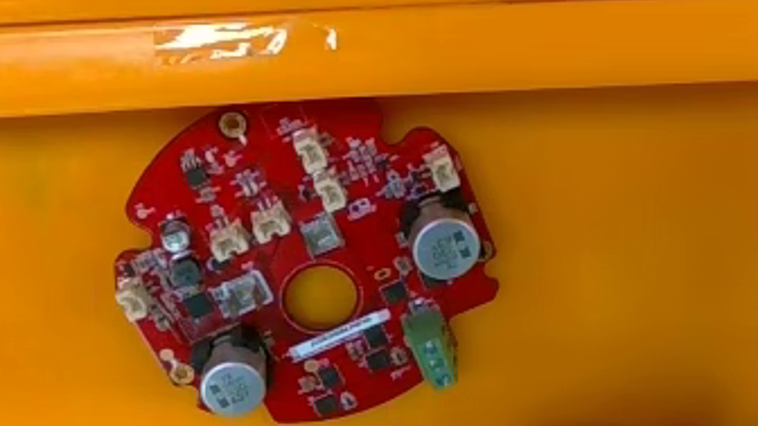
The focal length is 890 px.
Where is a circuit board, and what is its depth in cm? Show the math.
Pixel: (228, 222)
Opposite edges: (115, 272), (493, 251)
Apparent size = √((493 - 115)² + (272 - 251)²) = 379 px
Actual size ≈ 9.4 cm
Depth = focal length × actual size / apparent size = 890 × 9.4 / 379 = 22.1 cm
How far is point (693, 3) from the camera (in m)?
0.155
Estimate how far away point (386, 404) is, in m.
0.246
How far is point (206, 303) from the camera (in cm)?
22.3
